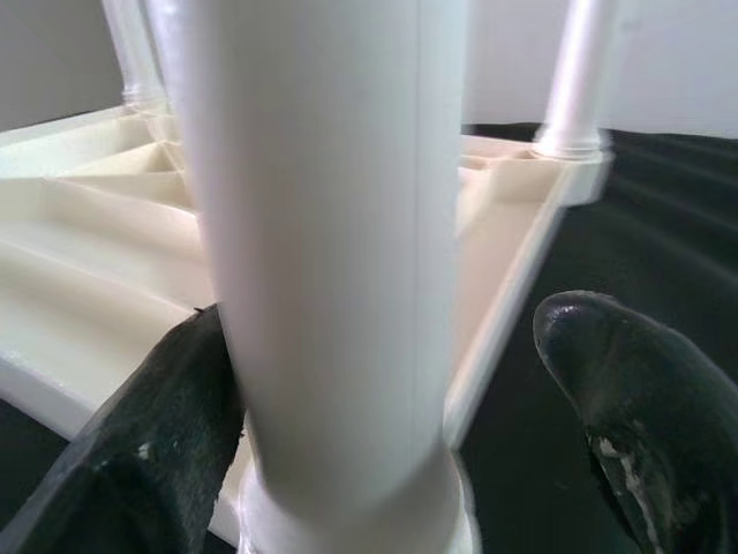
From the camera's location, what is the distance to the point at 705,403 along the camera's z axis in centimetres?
6.1

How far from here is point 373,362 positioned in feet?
0.209

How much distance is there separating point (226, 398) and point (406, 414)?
0.088ft

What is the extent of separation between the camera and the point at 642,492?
0.066 metres

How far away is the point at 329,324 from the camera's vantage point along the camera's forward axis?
0.060 metres

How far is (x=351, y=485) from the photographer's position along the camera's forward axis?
2.81 inches

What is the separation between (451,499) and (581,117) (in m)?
0.370

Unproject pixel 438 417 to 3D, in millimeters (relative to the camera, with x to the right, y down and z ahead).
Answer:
(11, 23, 75)

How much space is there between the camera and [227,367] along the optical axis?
0.070 m

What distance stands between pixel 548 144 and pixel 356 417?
1.261 feet

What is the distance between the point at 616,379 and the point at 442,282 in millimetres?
34

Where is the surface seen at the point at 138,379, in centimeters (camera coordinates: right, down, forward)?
(-3.2, 1.5, 6.5)

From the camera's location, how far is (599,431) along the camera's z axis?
7.6 cm

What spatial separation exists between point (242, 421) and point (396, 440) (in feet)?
0.078

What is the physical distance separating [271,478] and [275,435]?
1.1 centimetres

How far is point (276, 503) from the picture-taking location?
7.8 centimetres

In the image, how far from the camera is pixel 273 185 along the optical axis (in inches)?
2.10

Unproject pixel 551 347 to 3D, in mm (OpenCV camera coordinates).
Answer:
(34, 14, 87)
